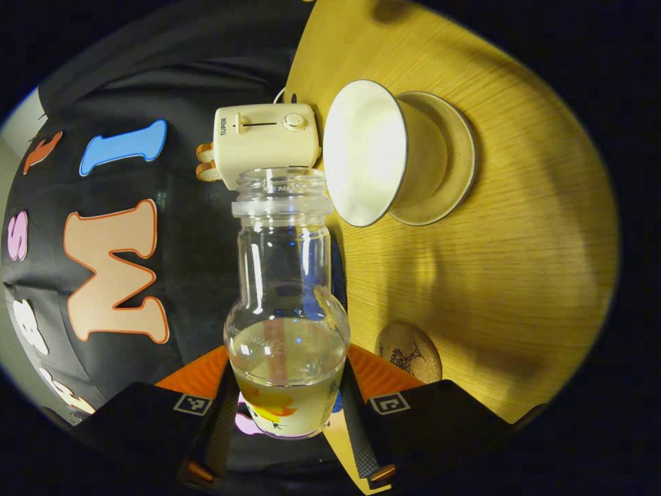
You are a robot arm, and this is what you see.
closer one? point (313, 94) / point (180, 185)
Point (313, 94)
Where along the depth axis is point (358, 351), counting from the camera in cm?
11.7 cm
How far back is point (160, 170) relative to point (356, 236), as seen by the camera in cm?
15.6 cm
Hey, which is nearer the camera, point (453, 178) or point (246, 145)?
Point (453, 178)
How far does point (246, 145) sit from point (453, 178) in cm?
24.8 cm
